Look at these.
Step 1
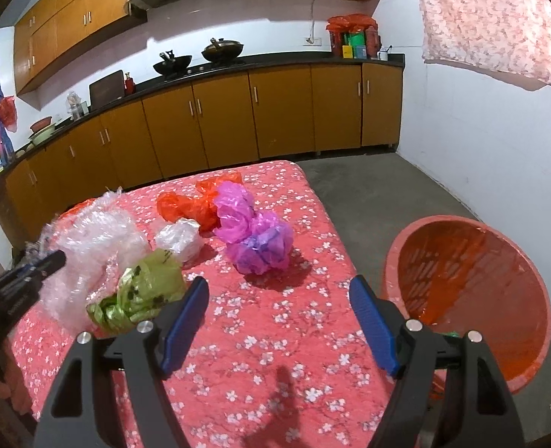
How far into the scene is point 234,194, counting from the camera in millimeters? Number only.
252
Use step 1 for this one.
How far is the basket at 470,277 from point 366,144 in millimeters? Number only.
1589
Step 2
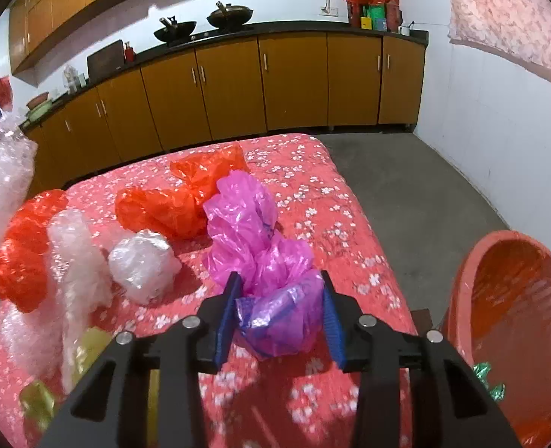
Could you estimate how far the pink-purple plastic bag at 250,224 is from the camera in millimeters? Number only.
130
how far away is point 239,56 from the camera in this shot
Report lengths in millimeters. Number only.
1089
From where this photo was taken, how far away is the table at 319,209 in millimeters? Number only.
222
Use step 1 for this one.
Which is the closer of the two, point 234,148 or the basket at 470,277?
basket at 470,277
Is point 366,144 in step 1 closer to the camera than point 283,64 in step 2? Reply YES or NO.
NO.
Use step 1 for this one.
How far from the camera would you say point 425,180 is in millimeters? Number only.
1345
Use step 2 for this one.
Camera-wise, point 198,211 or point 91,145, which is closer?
point 198,211
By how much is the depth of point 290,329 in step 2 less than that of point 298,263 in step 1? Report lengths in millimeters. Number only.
163
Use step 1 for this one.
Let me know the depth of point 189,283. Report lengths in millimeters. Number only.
247
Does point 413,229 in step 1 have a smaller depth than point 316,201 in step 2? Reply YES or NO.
NO.
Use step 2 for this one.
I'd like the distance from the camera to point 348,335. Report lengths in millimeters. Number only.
72
